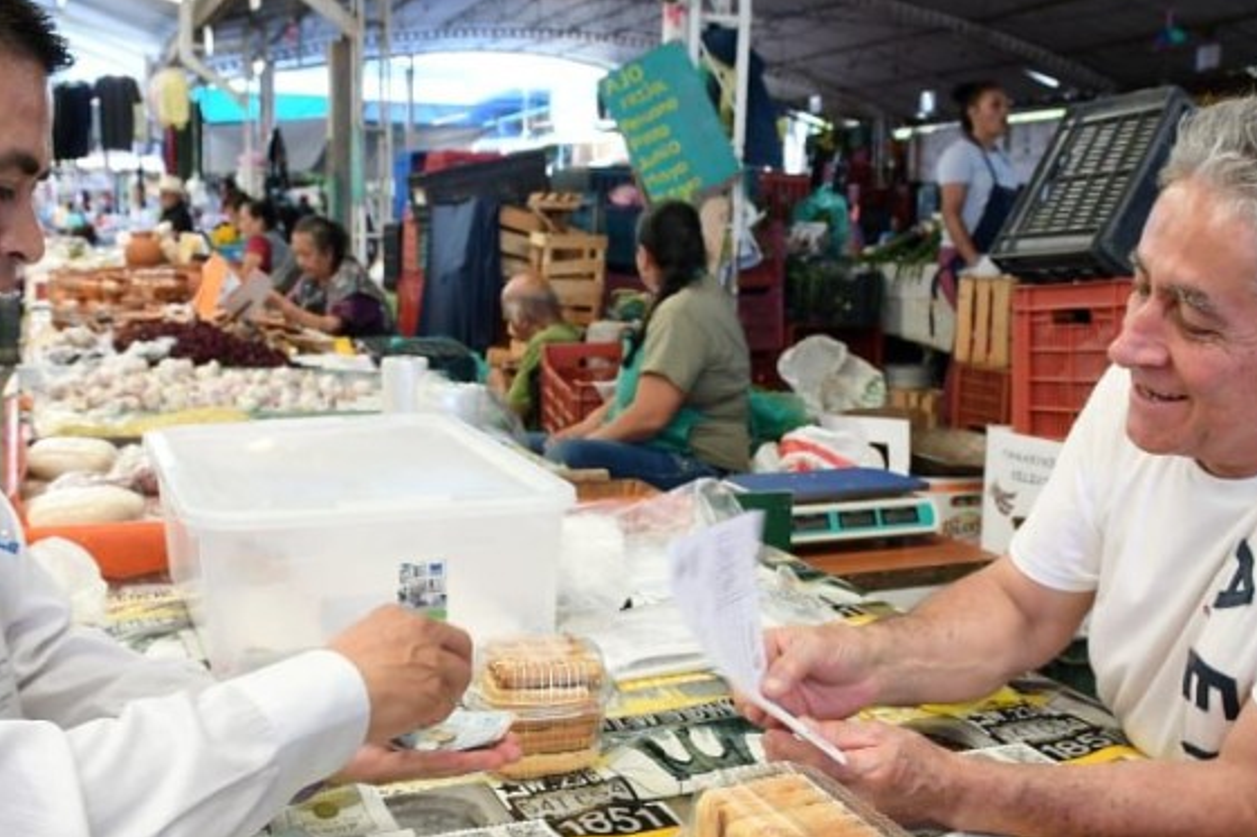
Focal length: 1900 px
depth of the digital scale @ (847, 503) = 2.65 m
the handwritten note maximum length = 0.23 m
